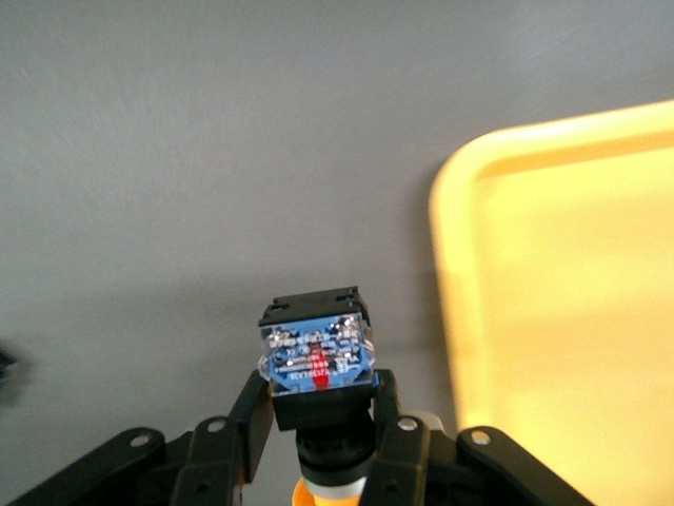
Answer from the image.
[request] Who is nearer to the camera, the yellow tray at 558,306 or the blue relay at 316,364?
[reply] Of the yellow tray at 558,306 and the blue relay at 316,364, the lower depth value goes to the blue relay.
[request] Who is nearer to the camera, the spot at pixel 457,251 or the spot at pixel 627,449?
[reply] Of the spot at pixel 457,251 and the spot at pixel 627,449, the lower depth value goes to the spot at pixel 457,251.
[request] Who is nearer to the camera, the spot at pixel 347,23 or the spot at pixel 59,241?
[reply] Of the spot at pixel 347,23 and the spot at pixel 59,241, the lower depth value goes to the spot at pixel 347,23.
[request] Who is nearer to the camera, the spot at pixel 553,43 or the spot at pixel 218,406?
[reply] Of the spot at pixel 553,43 and the spot at pixel 218,406, the lower depth value goes to the spot at pixel 553,43.
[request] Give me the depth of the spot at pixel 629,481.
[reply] In camera coordinates, the spot at pixel 629,481 has a depth of 26.7 cm.
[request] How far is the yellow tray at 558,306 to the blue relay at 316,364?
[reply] The blue relay at 316,364 lies at a distance from the yellow tray at 558,306 of about 18.2 cm.
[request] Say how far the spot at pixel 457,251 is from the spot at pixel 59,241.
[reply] Measured point to point, the spot at pixel 457,251 and the spot at pixel 59,241 are 25.6 cm apart.
